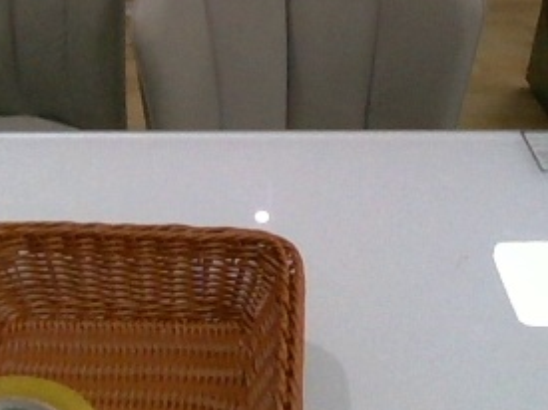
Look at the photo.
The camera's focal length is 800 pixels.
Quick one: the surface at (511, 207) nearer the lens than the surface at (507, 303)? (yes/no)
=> No
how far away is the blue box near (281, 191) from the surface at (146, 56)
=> This image doesn't seem to have a blue box in it.
